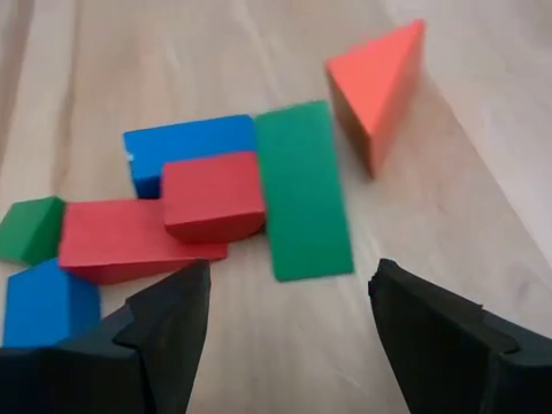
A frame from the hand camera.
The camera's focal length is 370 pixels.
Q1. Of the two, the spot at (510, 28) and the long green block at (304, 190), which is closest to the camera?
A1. the long green block at (304, 190)

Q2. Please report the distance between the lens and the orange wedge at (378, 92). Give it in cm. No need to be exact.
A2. 13 cm

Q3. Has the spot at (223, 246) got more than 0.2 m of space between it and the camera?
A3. no

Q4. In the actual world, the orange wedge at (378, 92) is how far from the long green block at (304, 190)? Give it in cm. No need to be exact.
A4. 4 cm

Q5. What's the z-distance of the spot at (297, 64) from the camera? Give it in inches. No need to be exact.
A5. 8 in

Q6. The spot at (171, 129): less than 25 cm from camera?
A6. yes

